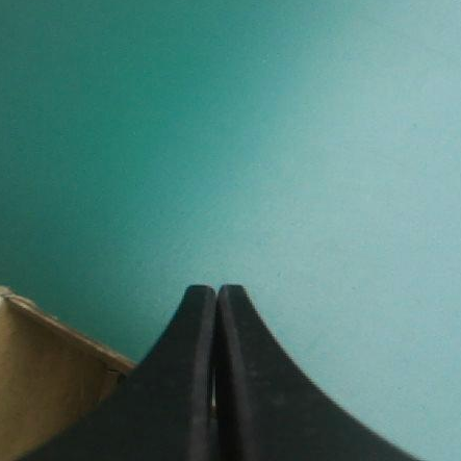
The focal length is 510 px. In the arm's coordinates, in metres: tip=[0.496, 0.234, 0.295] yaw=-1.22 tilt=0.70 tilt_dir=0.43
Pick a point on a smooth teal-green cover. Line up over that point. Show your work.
Smooth teal-green cover: at (109, 135)
Going straight down, the gripper lands at: (228, 349)
Gap right in the picture: about -0.084 m
Gap up in the picture: about 0.138 m
Picture right, in the arm's axes = (cos(yaw), sin(yaw)) = (cos(-1.22), sin(-1.22)) = (0.344, -0.939)
Picture up, in the arm's axes = (-sin(yaw), cos(yaw)) = (0.939, 0.344)
Move = gap right * picture right + gap up * picture up = -0.084 * (0.344, -0.939) + 0.138 * (0.939, 0.344) = (0.101, 0.126) m
New position = tip + move = (0.496, 0.234) + (0.101, 0.126) = (0.597, 0.360) m
Distance to move = sqrt(0.101^2 + 0.126^2) = 0.161 m
Lined up before the move (within 0.02 m)? 0.161 >= 0.02, so no
